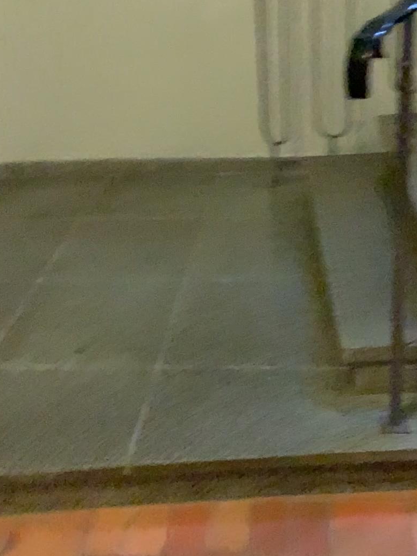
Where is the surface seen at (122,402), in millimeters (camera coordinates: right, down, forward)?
(-241, 351, 2453)

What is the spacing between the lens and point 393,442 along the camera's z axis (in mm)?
2209

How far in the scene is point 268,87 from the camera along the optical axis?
3.93 m

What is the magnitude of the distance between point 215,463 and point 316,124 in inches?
84.9

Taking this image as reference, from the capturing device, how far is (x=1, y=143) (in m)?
4.20

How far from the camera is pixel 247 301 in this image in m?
2.92

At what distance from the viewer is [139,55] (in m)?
3.94

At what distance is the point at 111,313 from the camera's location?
2907 millimetres

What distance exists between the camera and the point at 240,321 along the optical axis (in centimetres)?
280

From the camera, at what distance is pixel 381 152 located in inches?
153

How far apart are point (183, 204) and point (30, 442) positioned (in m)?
1.64

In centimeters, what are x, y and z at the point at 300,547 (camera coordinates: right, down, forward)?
(22, 65, 210)

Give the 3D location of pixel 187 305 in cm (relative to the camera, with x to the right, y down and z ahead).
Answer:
(-7, 9, 292)

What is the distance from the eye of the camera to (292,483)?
7.44 ft
